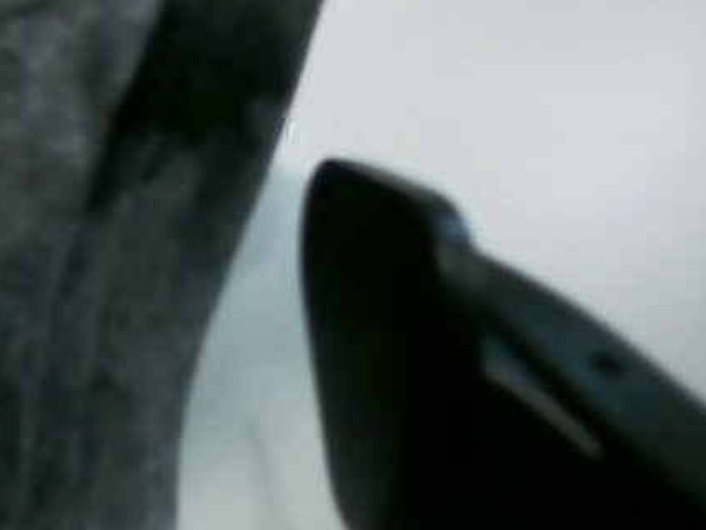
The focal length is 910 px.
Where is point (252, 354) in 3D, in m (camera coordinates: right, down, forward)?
(-0.014, 0.012, 0.129)

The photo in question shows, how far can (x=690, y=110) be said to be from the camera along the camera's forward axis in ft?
0.674

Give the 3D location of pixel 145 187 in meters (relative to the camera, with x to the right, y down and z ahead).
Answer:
(-0.027, -0.010, 0.119)

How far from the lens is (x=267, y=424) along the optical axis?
13.3cm

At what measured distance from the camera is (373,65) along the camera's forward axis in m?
0.168

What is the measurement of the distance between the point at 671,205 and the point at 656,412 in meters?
0.131

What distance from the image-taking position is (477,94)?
0.179 m

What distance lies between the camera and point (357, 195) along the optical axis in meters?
0.094

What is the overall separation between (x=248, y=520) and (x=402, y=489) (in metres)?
0.055

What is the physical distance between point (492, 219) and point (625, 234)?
0.095ft

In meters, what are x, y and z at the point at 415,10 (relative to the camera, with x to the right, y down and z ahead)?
(0.009, -0.045, 0.176)

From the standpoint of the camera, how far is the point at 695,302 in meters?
0.196

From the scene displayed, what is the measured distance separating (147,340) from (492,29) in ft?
0.322

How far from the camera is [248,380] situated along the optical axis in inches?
5.07

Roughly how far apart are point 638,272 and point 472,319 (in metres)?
0.116

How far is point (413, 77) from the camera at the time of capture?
0.172m

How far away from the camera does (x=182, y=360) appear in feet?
0.396
